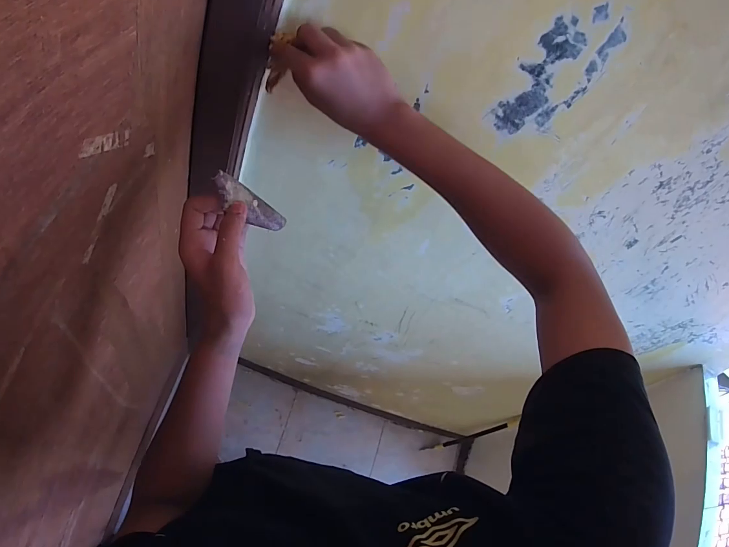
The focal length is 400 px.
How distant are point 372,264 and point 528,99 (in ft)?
1.377

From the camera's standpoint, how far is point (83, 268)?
329 millimetres

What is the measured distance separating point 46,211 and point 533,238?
0.441 meters

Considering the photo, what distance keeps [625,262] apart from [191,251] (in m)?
0.658

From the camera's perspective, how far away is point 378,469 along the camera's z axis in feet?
4.845

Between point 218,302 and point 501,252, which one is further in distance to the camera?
point 501,252

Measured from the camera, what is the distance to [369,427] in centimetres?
157.2

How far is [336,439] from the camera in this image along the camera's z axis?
1.472 m

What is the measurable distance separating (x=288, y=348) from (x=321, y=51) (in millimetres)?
992

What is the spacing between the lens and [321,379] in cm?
134.6

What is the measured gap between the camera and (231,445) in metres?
1.291

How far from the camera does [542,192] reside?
1.669 ft

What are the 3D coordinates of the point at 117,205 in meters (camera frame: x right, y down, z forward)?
(-0.257, -0.069, 0.356)

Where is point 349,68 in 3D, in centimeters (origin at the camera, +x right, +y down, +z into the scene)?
(-1.0, -19.3, 34.0)

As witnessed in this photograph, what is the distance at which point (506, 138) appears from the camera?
1.511ft

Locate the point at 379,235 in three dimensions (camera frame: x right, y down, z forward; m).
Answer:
(0.026, -0.064, 0.665)

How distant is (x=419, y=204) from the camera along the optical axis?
592 millimetres

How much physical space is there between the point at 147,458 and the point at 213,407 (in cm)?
10.3

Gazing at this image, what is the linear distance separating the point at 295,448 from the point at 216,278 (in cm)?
123.1
